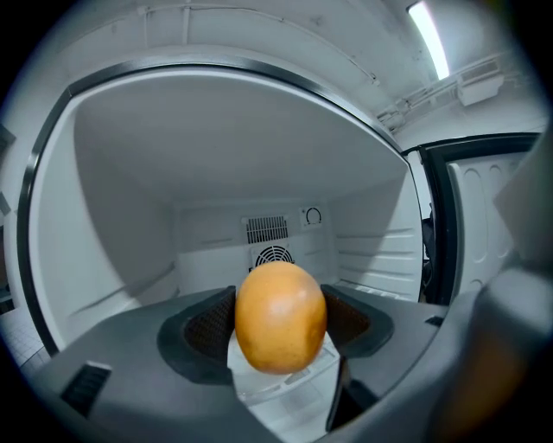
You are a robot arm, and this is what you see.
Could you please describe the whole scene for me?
A gripper holds a rounded orange-yellow object in front of an open, mostly empty white compartment that looks like the inside of a refrigerator. A vent and a round dial are on the compartment's back wall, and its door stands open on the right. A bright tube light shines on the ceiling above.
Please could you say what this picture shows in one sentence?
A gripper is holding a rounded orange-yellow object, which looks like a fruit, in front of an open white refrigerator-like compartment.
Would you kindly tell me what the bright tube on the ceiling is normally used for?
It is normally used to light up a room.
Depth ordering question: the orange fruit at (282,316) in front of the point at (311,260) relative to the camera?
yes
